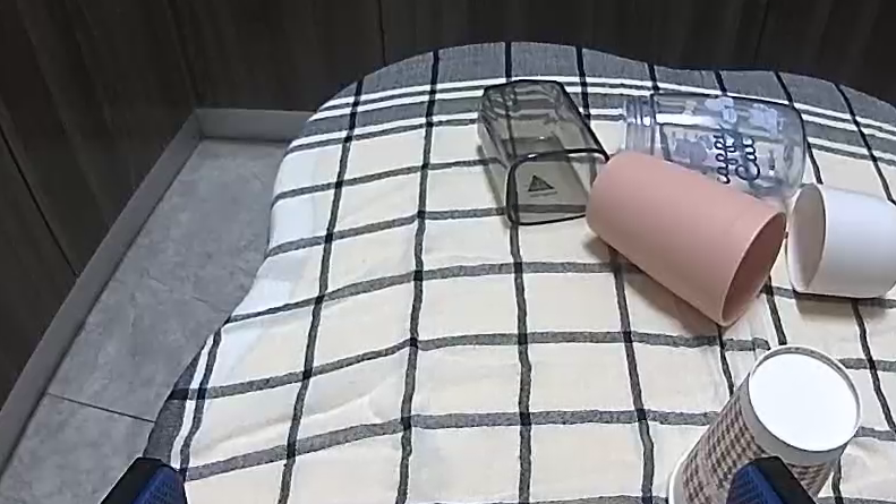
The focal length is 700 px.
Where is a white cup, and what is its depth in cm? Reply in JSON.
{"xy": [845, 241], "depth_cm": 36.1}
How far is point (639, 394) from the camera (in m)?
0.362
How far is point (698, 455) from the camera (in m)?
0.294
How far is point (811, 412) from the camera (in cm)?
24.6
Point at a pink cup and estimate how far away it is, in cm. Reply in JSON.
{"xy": [693, 231], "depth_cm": 36.4}
